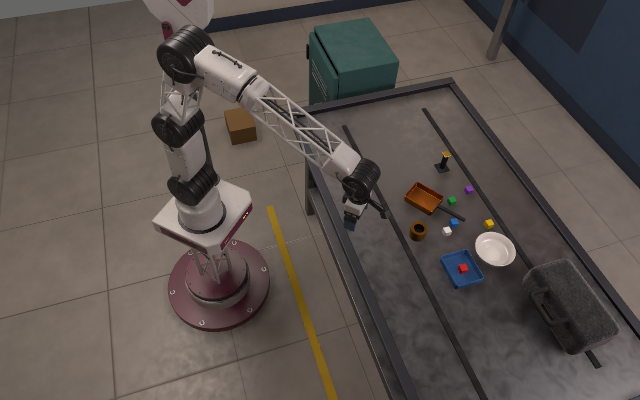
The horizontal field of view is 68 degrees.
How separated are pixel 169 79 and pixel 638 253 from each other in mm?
2880

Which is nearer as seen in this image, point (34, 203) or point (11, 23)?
point (34, 203)

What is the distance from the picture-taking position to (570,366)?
1665mm

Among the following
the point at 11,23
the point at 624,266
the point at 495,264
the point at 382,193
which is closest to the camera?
the point at 495,264

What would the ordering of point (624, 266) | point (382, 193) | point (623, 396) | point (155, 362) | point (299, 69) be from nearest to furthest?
point (623, 396), point (382, 193), point (155, 362), point (624, 266), point (299, 69)

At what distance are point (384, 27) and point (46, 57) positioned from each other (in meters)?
2.87

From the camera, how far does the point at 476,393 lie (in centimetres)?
160.1

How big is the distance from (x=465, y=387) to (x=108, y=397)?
1.70 m

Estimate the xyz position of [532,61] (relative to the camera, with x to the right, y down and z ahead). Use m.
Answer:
(1.738, -1.133, 3.878)

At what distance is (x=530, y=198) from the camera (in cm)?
212.0

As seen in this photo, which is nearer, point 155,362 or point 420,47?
point 155,362

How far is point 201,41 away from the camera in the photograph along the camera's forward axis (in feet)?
4.42

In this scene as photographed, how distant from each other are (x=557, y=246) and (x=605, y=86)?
1896mm

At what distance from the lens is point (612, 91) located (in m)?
3.22

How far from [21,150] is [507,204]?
10.248 feet

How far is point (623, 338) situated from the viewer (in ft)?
5.69

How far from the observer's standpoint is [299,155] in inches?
129.78

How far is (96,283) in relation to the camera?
266.4 cm

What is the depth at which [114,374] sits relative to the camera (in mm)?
2365

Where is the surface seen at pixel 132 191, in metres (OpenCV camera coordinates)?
(-1.212, -0.055, 3.066)

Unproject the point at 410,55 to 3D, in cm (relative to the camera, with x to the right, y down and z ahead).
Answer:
(76.9, -122.8, 402.9)

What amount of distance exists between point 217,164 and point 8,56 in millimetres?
2169

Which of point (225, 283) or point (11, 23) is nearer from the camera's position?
point (225, 283)
